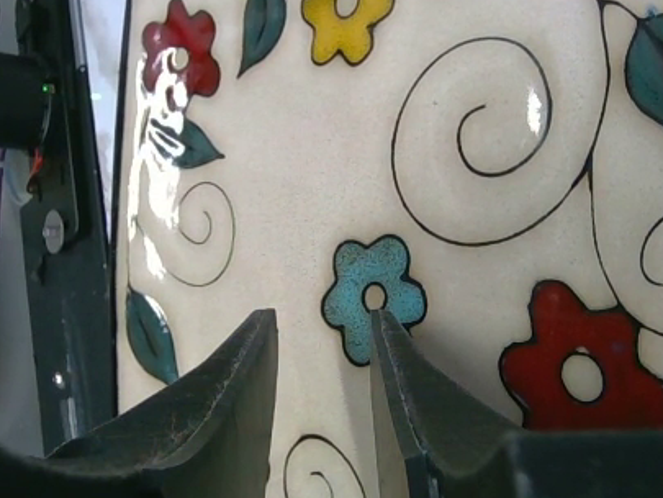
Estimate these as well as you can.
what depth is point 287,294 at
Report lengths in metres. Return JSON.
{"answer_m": 0.189}
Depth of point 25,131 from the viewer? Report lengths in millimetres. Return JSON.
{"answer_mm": 422}
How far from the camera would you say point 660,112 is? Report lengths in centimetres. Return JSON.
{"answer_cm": 10.9}
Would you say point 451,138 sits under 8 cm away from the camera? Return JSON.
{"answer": false}
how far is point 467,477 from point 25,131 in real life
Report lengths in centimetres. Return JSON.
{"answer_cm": 44.3}
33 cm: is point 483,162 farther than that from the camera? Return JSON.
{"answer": false}
